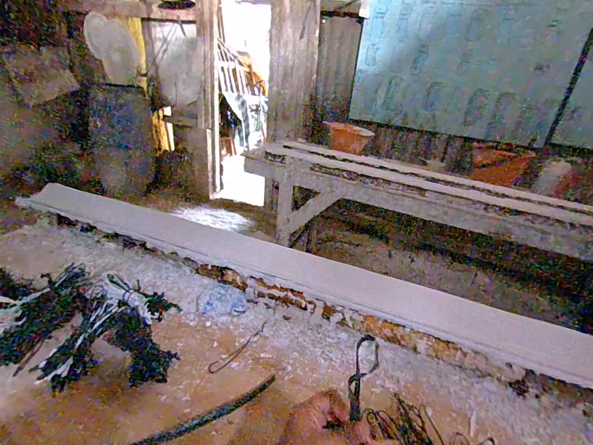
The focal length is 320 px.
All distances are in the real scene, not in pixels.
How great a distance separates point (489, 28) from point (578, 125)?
28.01 inches

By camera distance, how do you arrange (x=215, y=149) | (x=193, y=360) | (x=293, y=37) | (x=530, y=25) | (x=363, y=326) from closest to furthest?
(x=193, y=360) → (x=363, y=326) → (x=530, y=25) → (x=293, y=37) → (x=215, y=149)

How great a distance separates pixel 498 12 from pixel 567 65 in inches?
18.03

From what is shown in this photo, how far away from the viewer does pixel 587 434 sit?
470 mm

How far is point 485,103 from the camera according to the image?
1917 mm

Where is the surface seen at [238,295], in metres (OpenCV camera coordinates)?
(-0.111, 0.141, 0.623)

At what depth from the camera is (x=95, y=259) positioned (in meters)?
0.677

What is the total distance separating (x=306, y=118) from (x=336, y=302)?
5.978ft

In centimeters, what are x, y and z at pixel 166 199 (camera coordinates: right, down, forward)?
(-110.6, -19.8, 274.0)

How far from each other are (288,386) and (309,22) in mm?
2074

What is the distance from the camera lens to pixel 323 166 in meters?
1.511

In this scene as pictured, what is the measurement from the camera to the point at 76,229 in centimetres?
75.1

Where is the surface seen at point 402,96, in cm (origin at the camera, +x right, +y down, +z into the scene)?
(69.5, -82.5, 212.0)

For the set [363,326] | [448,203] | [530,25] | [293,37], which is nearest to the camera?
[363,326]

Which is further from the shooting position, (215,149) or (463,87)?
(215,149)

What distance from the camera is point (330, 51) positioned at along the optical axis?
2155 mm

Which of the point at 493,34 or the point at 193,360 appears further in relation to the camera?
the point at 493,34

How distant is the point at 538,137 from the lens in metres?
1.763

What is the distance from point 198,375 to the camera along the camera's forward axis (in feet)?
1.587

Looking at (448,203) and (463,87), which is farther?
(463,87)

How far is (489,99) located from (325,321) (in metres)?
1.924

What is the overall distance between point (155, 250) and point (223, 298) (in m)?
0.228

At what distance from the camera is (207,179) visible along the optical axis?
2.782m
